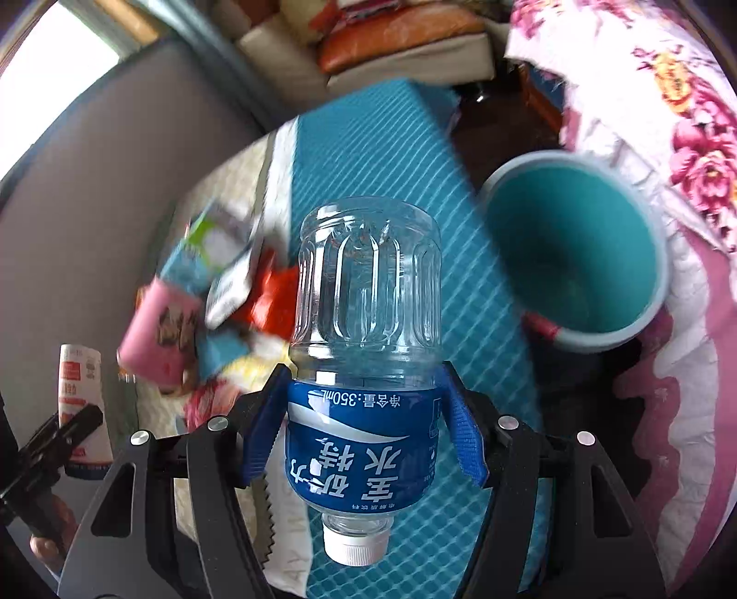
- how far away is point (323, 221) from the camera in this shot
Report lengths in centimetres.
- 10.4 cm
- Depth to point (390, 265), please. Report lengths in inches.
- 3.9 in
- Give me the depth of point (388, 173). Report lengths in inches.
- 10.7 in
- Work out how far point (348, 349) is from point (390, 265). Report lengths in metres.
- 0.032 m
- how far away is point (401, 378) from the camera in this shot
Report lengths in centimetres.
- 9.2 cm
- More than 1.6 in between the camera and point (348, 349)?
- yes
